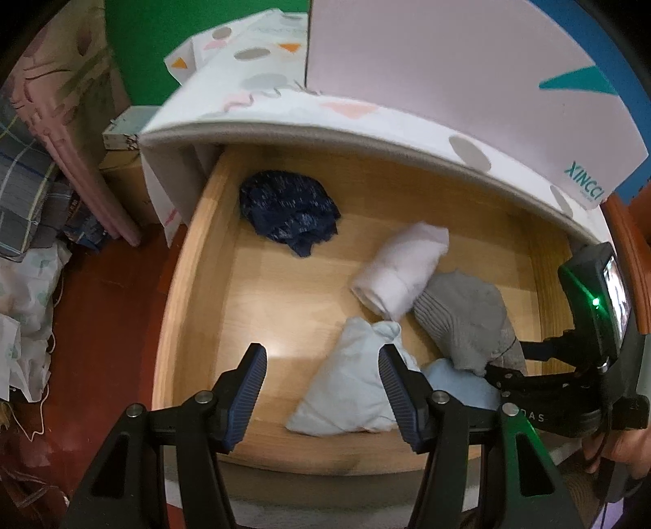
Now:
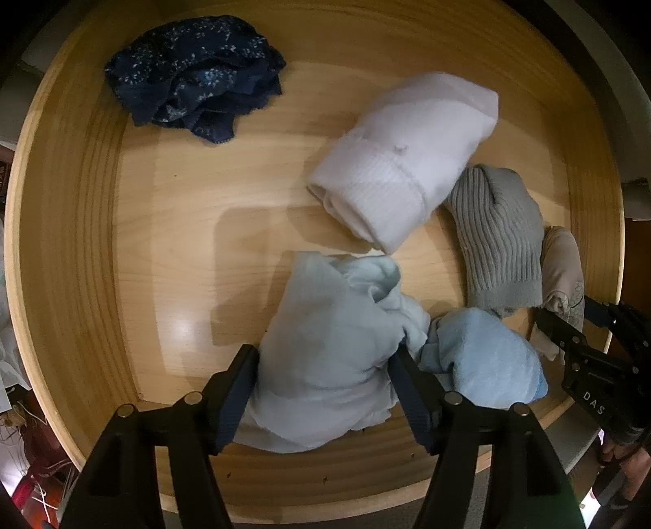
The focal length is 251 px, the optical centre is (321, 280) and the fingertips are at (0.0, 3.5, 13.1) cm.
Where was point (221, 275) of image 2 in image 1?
[296, 331]
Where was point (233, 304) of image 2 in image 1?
[302, 349]
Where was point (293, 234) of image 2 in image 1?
[341, 314]
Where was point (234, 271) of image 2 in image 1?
[305, 330]
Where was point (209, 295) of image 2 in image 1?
[287, 342]
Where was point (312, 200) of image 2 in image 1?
[352, 297]
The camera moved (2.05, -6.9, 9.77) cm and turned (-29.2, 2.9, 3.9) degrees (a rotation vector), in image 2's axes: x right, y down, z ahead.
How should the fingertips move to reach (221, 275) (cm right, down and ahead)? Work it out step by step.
Match in image 1: (296, 331)
Lens distortion: small
Without the rotation = (296, 331) rotated by (29.2, -2.9, -3.9) degrees = (281, 202)
Disparity in y = 202 - 275 = -73 px
Pixels from centre = 202 - 280 = -78 px
Depth = (focal length · move down - pixels from centre · move ahead) / disparity = (251 · (-6.9) - (-78) · 9.77) / (-73) = (-1731.9 - (-762.06)) / (-73) = -969.84 / (-73) = 13.3 cm
Right of the camera ≈ -5.7 cm
Down from the camera ≈ -0.3 cm
Offset = (right, down, depth) - fingertips = (-5.7, -0.3, 13.3) - (0.0, 3.5, 13.1) = (-5.7, -3.8, 0.2) cm
Between the fingers? no
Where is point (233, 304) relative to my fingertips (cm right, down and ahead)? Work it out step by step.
Match in image 1: (302, 349)
Lens distortion: small
Without the rotation = (302, 349) rotated by (29.2, -2.9, -3.9) degrees = (289, 220)
Disparity in y = 220 - 304 = -84 px
Pixels from centre = 220 - 280 = -60 px
Depth = (focal length · move down - pixels from centre · move ahead) / disparity = (251 · (-6.9) - (-60) · 9.77) / (-84) = (-1731.9 - (-586.2)) / (-84) = -1145.7 / (-84) = 13.6 cm
Right of the camera ≈ -5.0 cm
Down from the camera ≈ 1.3 cm
Offset = (right, down, depth) - fingertips = (-5.0, 1.3, 13.6) - (0.0, 3.5, 13.1) = (-5.0, -2.2, 0.5) cm
Between the fingers? no
